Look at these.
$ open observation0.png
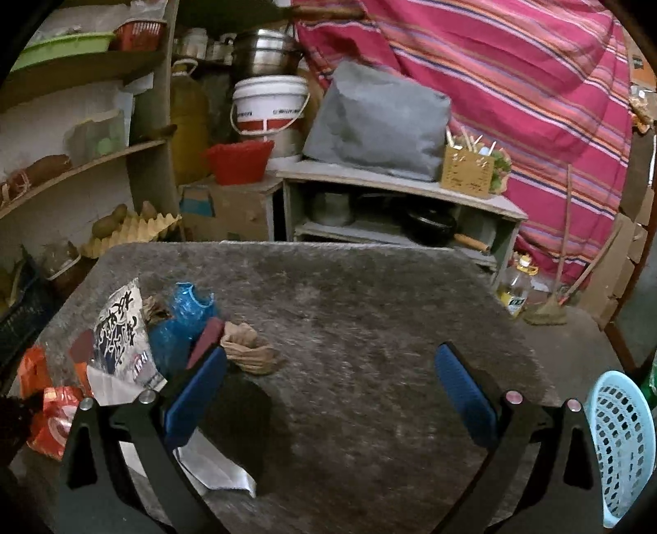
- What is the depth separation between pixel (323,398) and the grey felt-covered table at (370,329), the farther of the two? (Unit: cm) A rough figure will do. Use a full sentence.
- Subtracting the depth of pixel (323,398) from that of the grey felt-covered table at (370,329) gives 7 centimeters.
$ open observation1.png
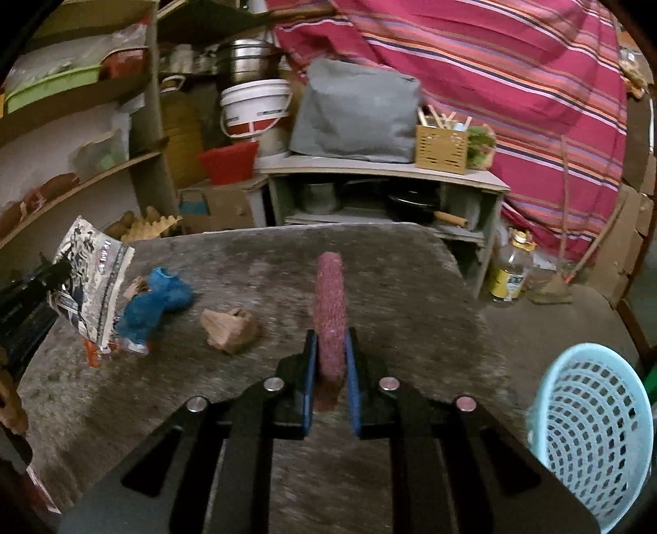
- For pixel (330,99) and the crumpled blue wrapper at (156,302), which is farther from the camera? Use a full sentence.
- Comparing how far pixel (330,99) and the crumpled blue wrapper at (156,302) are from the camera, the farther is pixel (330,99).
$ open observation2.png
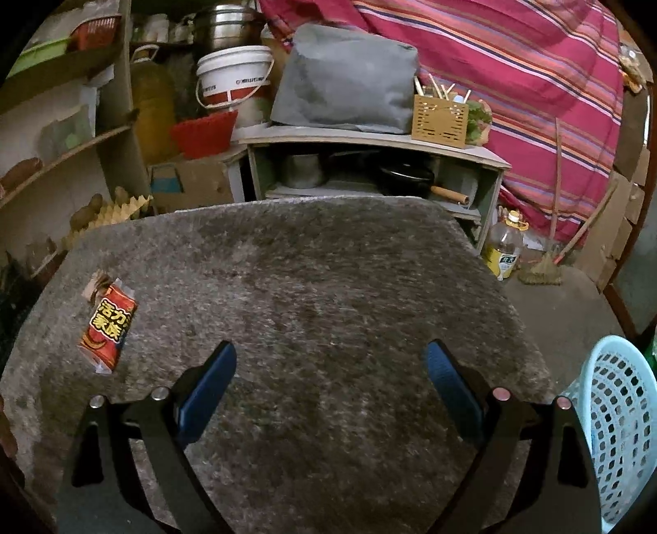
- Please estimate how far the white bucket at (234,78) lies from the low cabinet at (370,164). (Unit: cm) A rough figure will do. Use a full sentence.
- The segment joining the white bucket at (234,78) and the low cabinet at (370,164) has a length of 57 centimeters.
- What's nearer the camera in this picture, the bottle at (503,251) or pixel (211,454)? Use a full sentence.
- Between the bottle at (503,251) and pixel (211,454), the one that comes first in depth is pixel (211,454).
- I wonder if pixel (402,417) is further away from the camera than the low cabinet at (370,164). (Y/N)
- N
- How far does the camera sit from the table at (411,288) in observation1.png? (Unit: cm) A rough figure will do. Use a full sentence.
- The table at (411,288) in observation1.png is at a depth of 30 centimeters.
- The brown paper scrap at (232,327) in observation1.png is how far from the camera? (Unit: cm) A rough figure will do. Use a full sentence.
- The distance between the lens and the brown paper scrap at (232,327) in observation1.png is 23 centimeters.
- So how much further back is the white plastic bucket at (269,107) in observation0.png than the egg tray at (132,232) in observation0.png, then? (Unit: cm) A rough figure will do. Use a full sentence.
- The additional distance from the camera to the white plastic bucket at (269,107) in observation0.png, beyond the egg tray at (132,232) in observation0.png, is 14 centimeters.
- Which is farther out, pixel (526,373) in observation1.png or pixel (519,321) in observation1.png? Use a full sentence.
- Of pixel (526,373) in observation1.png and pixel (519,321) in observation1.png, the one sitting further away is pixel (519,321) in observation1.png.
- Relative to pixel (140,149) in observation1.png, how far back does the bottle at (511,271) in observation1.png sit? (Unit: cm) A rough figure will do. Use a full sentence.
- The depth of the bottle at (511,271) in observation1.png minus the depth of pixel (140,149) in observation1.png comes out to 19 centimeters.
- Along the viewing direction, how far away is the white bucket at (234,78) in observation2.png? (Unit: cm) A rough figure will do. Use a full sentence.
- Looking through the camera, the white bucket at (234,78) in observation2.png is about 64 centimeters away.
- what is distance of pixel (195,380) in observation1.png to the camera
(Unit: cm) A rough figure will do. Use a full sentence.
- From where the picture was taken, pixel (195,380) in observation1.png is about 21 centimeters away.
